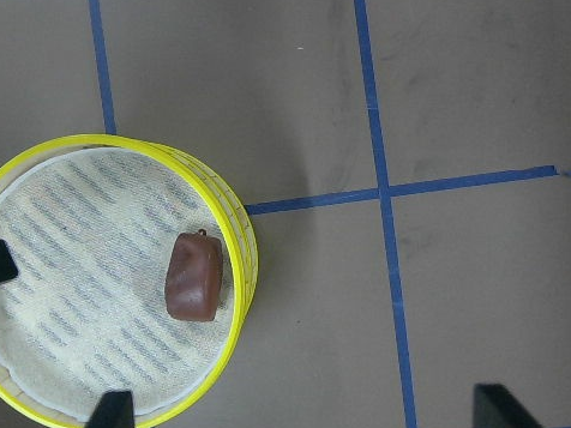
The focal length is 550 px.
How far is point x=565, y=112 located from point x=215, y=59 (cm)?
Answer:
31.7
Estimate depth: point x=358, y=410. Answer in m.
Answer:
0.525
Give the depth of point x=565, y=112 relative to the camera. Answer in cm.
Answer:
49.9
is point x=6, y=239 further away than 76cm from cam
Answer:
no
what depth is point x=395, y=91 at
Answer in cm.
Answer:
50.1
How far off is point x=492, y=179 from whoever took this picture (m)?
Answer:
0.505
